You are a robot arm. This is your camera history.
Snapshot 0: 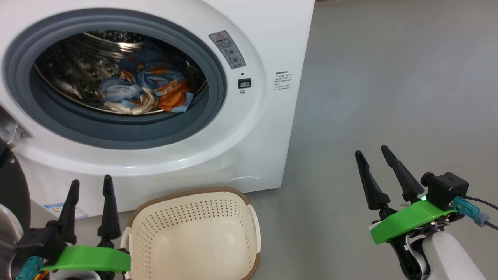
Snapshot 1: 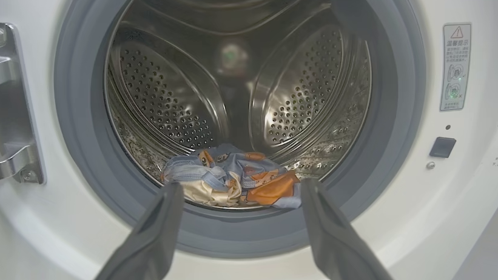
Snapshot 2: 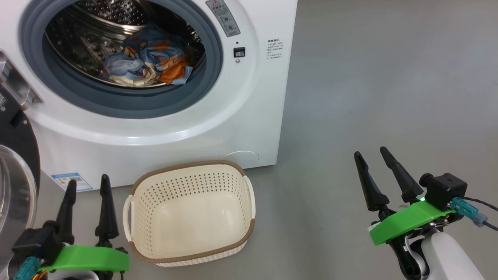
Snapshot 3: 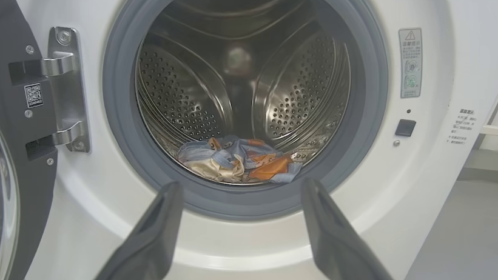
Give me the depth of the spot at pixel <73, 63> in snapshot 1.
roughly 22.3 cm
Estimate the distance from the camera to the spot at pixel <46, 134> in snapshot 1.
roughly 24.7 cm
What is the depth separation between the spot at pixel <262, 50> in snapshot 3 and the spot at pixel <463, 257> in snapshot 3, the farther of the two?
roughly 19.9 cm
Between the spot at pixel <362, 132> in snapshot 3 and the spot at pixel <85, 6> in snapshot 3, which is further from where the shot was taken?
the spot at pixel <362, 132> in snapshot 3
